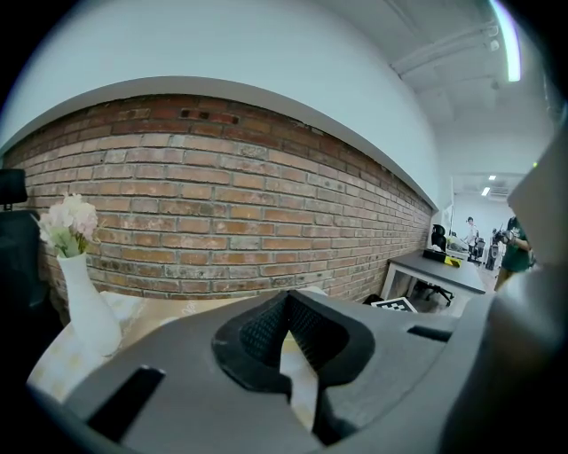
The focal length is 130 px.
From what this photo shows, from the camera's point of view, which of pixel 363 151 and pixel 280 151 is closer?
pixel 280 151

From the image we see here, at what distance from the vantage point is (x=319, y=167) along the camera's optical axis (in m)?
0.597

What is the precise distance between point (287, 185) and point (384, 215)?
830mm

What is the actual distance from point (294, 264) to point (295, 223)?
0.195m

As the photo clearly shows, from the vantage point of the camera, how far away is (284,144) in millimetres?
516

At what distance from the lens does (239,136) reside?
0.441 metres

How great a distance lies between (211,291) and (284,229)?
397 millimetres

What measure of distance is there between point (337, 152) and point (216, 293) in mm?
885

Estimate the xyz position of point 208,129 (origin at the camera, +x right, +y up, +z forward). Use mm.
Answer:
(-286, 360, 391)

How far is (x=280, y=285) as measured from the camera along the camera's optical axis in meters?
0.594

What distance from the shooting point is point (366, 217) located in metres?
0.789

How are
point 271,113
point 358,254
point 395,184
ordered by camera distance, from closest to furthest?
point 271,113 → point 358,254 → point 395,184

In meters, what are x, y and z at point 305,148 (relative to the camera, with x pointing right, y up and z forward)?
(0.092, 0.354, 0.557)

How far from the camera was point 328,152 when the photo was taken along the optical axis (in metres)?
0.610

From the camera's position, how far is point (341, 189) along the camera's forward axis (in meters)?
0.670

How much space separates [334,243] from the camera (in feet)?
2.280

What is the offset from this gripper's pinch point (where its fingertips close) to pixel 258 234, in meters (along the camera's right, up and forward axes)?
(-0.114, 0.020, 0.412)

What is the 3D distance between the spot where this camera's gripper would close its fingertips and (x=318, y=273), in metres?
0.622

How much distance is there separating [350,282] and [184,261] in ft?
3.053

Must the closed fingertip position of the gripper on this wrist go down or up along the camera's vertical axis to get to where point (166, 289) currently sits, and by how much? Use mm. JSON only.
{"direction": "down", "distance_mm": 196}

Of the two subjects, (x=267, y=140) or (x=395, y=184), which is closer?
(x=267, y=140)

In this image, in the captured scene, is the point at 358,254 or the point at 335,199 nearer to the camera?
the point at 335,199

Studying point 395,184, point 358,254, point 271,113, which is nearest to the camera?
point 271,113

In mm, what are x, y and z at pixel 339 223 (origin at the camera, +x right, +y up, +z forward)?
(290, 17, 692)

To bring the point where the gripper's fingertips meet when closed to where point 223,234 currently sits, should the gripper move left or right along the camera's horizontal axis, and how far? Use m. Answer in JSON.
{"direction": "left", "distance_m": 0.238}

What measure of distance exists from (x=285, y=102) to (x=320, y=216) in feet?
1.651

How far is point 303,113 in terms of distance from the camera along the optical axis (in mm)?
433
